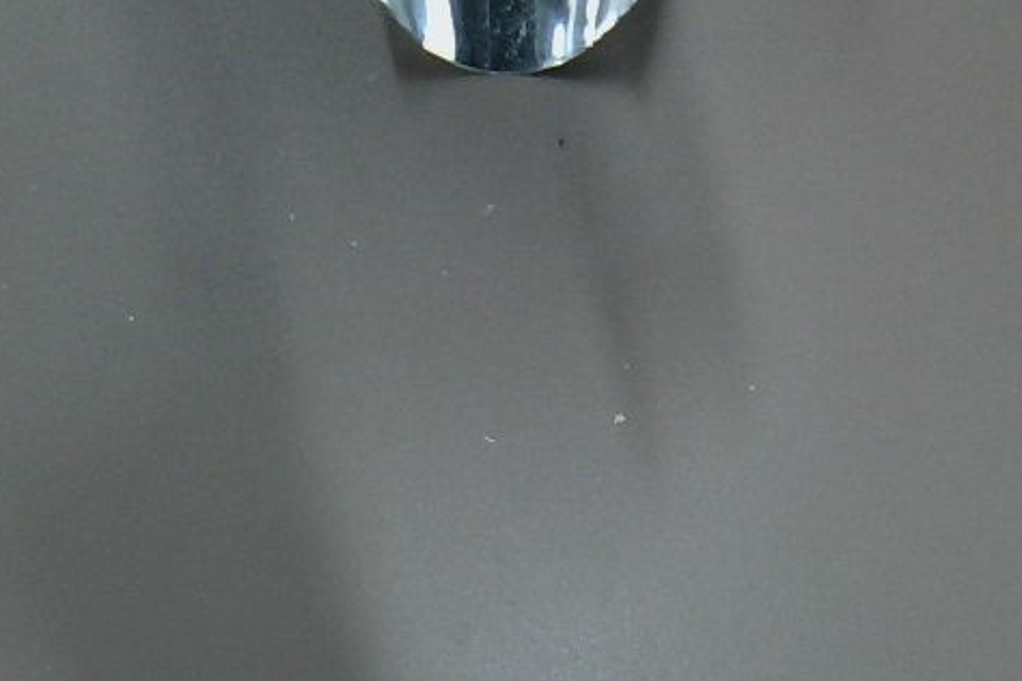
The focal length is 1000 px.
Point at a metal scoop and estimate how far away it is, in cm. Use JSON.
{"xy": [507, 9], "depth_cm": 26.5}
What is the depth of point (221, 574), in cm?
30.0
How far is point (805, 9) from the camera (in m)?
0.279
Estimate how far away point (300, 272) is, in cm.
28.8
